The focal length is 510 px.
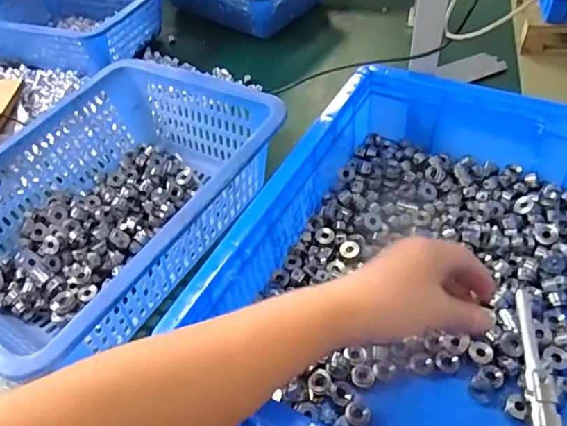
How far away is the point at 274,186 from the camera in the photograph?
1.550ft

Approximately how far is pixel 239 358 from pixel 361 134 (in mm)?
382

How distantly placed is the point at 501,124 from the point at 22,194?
54.5cm

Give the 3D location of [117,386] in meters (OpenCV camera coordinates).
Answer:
(-0.095, 0.099, 0.288)

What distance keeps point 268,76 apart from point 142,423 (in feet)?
1.990

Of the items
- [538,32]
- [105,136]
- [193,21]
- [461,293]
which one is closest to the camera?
[461,293]

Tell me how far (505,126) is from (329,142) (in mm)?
195

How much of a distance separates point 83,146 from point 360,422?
0.450 m

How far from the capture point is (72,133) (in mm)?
605

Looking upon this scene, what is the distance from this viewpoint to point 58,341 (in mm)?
374

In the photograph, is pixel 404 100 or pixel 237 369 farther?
pixel 404 100

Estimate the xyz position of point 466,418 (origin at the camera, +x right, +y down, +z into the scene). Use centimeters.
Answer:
(14.9, 16.7, 42.4)

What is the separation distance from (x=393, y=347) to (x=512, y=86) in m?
0.472

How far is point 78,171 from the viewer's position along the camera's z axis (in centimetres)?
62.4

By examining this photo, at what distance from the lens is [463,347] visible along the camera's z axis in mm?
448

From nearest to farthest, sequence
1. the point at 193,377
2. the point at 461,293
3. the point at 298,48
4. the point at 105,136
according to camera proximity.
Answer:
the point at 193,377 → the point at 461,293 → the point at 105,136 → the point at 298,48

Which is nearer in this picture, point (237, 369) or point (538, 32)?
point (237, 369)

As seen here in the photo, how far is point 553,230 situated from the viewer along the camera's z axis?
0.503 meters

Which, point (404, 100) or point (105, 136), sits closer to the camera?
point (404, 100)

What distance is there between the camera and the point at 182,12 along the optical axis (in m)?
0.949

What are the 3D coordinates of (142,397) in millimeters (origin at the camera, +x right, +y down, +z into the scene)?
(-83, 108, 297)

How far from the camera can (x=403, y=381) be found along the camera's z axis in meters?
0.447

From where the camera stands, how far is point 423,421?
42.7 cm
